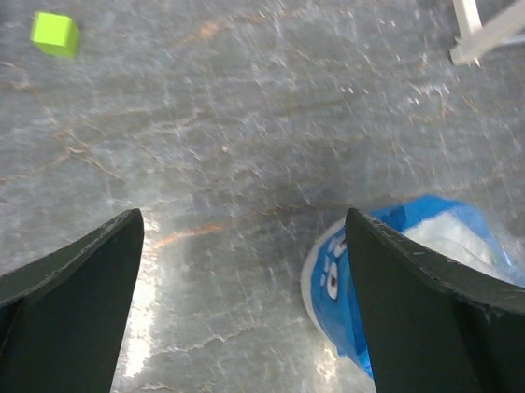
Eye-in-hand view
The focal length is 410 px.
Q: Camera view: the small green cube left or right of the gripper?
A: left
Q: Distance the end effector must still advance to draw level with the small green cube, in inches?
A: 7.9 inches
